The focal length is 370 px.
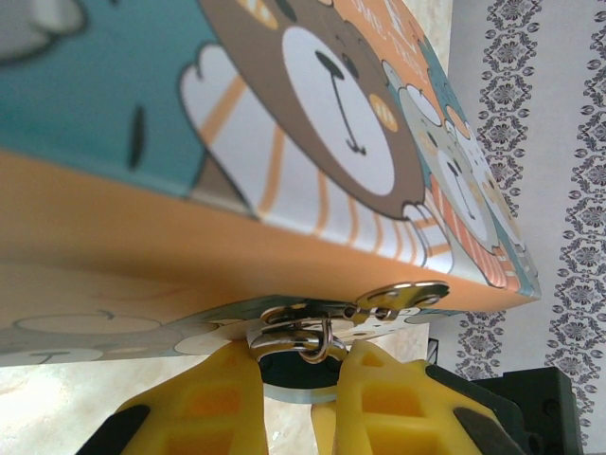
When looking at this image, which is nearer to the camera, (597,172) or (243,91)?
(243,91)

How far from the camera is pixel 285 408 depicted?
0.274 metres

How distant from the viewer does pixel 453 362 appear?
0.684m

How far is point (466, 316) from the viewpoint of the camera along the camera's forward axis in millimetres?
656

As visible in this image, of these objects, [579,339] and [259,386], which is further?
[579,339]

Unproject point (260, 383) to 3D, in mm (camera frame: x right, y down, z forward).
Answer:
(-7, 29, 72)

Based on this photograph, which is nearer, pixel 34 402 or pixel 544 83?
pixel 34 402

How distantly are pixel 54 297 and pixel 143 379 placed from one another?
13.9cm

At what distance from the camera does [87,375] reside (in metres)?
0.148

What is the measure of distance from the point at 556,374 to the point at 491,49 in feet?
1.877

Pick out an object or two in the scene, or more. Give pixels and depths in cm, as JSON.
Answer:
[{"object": "small teal padlock", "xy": [295, 381], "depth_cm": 8.7}]

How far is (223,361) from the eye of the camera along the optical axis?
8.1cm

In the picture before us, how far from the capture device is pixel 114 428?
57mm

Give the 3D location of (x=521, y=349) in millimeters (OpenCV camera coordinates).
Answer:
(375, 198, 615)

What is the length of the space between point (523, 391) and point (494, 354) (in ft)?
1.852

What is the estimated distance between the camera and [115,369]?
158 millimetres

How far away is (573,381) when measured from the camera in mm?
567

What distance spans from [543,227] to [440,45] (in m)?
0.317
